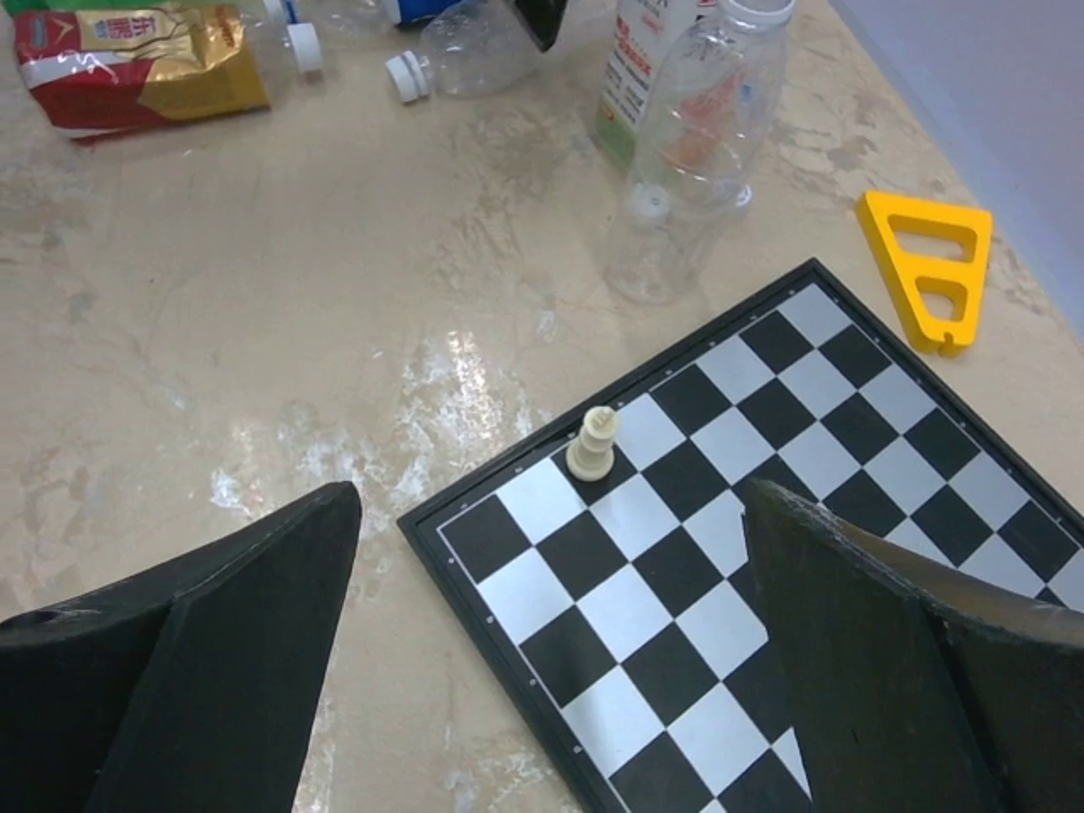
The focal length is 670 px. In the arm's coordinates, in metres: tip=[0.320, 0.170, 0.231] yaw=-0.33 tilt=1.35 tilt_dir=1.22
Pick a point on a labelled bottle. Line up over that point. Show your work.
Labelled bottle: pixel (713, 100)
Where the gripper would land: (516, 638)
Gap right in the picture ≈ 0.079 m
Gap up in the picture ≈ 0.215 m
Picture right, in the arm's axes = (cos(yaw), sin(yaw)) = (cos(-0.33), sin(-0.33)) = (0.946, -0.324)
Picture up, in the arm's axes = (-sin(yaw), cos(yaw)) = (0.324, 0.946)
Move = gap right × picture right + gap up × picture up = 0.079 × (0.946, -0.324) + 0.215 × (0.324, 0.946) = (0.144, 0.178) m
Target = tip + move = (0.320, 0.170) + (0.144, 0.178) = (0.464, 0.348) m
Length of the move = √(0.144² + 0.178²) = 0.229 m
Lined up to begin with (within 0.02 m)? 0.229 ≥ 0.02, so no
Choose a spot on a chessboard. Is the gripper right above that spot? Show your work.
Chessboard: pixel (603, 593)
Where the gripper would land: (516, 638)
Gap right in the picture ≈ 0.043 m
Gap up in the picture ≈ 0.022 m
Picture right, in the arm's axes = (cos(yaw), sin(yaw)) = (cos(-0.33), sin(-0.33)) = (0.946, -0.324)
Picture up, in the arm's axes = (-sin(yaw), cos(yaw)) = (0.324, 0.946)
Move = gap right × picture right + gap up × picture up = 0.043 × (0.946, -0.324) + 0.022 × (0.324, 0.946) = (0.048, 0.007) m
Target = tip + move = (0.320, 0.170) + (0.048, 0.007) = (0.368, 0.177) m
Length of the move = √(0.048² + 0.007²) = 0.049 m
Lined up (within 0.02 m)? 0.049 ≥ 0.02, so no
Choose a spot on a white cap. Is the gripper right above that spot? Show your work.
White cap: pixel (403, 68)
Where the gripper would land: (516, 638)
Gap right in the picture ≈ -0.092 m
Gap up in the picture ≈ 0.392 m
Picture right, in the arm's axes = (cos(yaw), sin(yaw)) = (cos(-0.33), sin(-0.33)) = (0.946, -0.324)
Picture up, in the arm's axes = (-sin(yaw), cos(yaw)) = (0.324, 0.946)
Move = gap right × picture right + gap up × picture up = -0.092 × (0.946, -0.324) + 0.392 × (0.324, 0.946) = (0.040, 0.401) m
Target = tip + move = (0.320, 0.170) + (0.040, 0.401) = (0.360, 0.571) m
Length of the move = √(0.040² + 0.401²) = 0.403 m
Lined up (within 0.02 m)? 0.403 ≥ 0.02, so no
